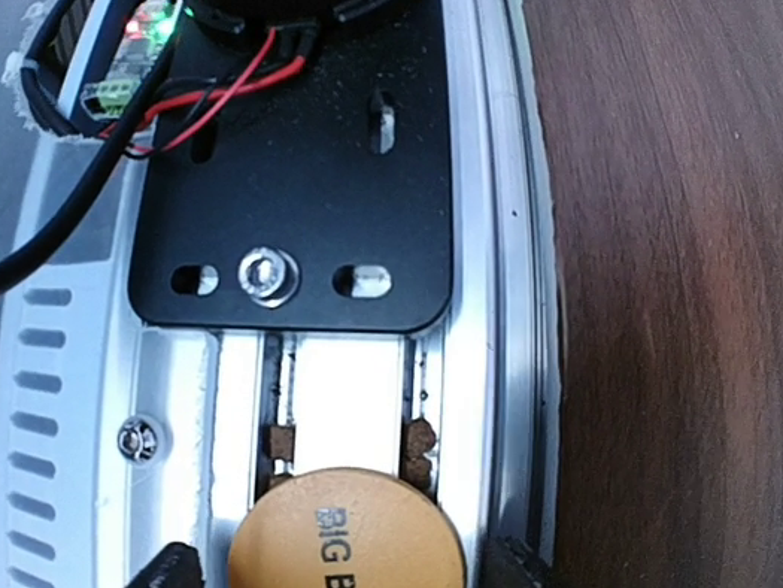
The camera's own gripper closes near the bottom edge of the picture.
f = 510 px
From the end effector fingertips to the rail @ [340, 390] it is 37 mm.
